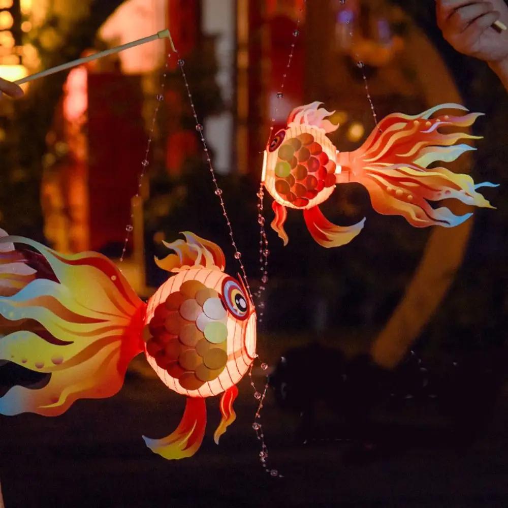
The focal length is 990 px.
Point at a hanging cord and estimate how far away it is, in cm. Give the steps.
Pixel: (145, 159)
Edge pixels: (121, 271), (169, 53)
Size in pixels = √((169 − 121)² + (271 − 53)²) = 223 px
True size ≈ 38.4 cm
Depth = focal length × true size / size in pixels = 990 × 38.4 / 223 = 170.5 cm
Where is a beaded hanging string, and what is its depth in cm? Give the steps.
Pixel: (244, 273)
Edge pixels: (177, 51), (274, 474)
Size in pixels = √((274 − 177)² + (474 − 51)²) = 434 px
True size ≈ 76.3 cm
Depth = focal length × true size / size in pixels = 990 × 76.3 / 434 = 174.0 cm
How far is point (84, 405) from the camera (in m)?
2.084
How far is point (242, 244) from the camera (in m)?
2.077
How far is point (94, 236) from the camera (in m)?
2.119
